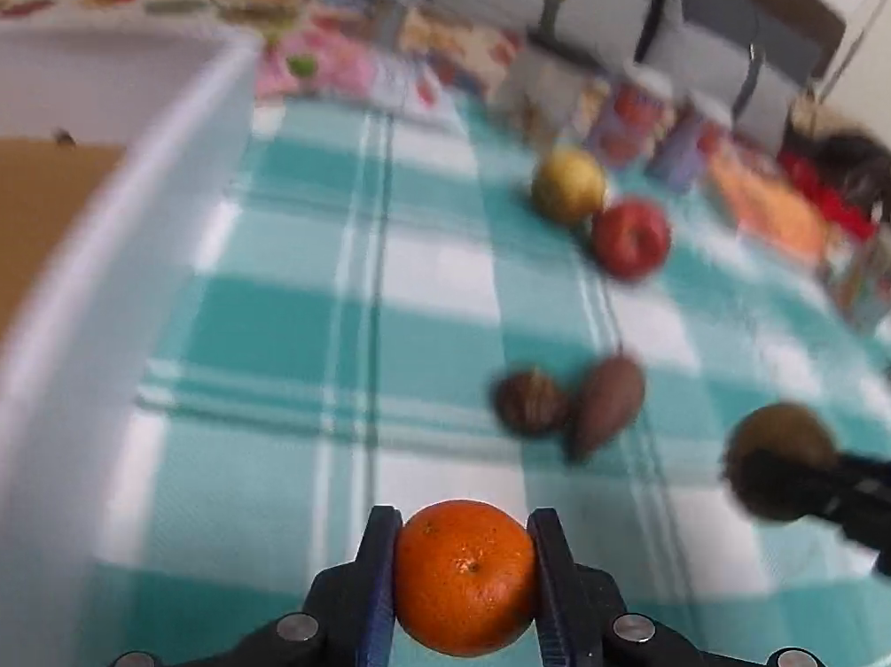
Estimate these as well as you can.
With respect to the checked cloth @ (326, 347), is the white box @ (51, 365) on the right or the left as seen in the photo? Left
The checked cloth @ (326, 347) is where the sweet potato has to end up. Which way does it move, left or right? Left
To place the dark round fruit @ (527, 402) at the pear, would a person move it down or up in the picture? Up
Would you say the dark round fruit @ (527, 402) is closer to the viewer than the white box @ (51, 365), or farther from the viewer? Farther
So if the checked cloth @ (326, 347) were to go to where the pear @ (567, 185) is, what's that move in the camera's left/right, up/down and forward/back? 15.8 centimetres to the right; 13.7 centimetres up; 11.7 centimetres forward
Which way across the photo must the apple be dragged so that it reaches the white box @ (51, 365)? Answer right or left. Left
